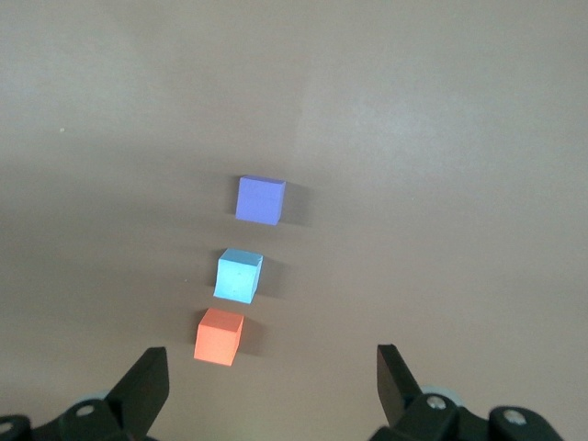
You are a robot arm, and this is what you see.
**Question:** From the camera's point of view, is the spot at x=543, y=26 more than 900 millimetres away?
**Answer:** No.

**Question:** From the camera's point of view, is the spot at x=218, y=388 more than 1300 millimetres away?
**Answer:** No.

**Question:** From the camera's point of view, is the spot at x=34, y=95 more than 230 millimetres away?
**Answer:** Yes.

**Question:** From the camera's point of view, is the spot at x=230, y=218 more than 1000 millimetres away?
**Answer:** No.

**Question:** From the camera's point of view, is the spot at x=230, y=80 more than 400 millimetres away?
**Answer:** Yes.

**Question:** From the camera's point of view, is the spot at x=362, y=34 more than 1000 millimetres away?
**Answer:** No.

